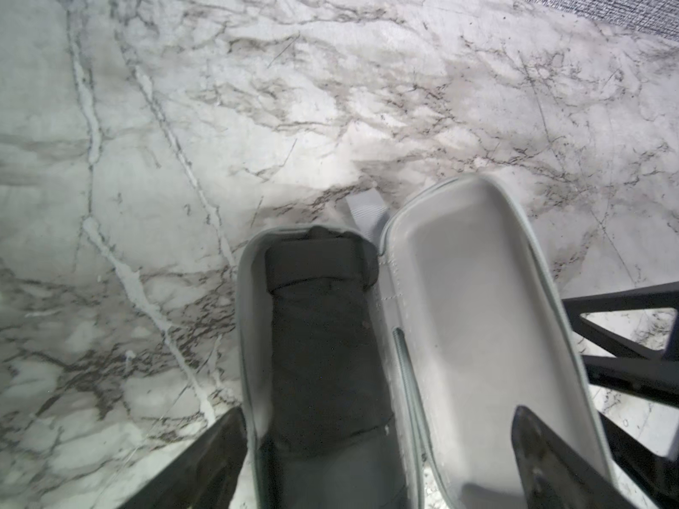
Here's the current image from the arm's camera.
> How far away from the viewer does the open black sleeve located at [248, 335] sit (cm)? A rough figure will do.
17cm, roughly.
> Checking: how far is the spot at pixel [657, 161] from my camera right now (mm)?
303mm.
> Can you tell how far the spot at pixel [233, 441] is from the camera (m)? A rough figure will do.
Estimated at 0.09m.
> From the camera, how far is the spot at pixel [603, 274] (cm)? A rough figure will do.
About 24cm.
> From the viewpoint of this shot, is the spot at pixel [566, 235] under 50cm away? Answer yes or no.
Yes
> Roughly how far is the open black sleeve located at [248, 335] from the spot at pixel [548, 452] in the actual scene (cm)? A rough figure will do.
Close to 14cm.
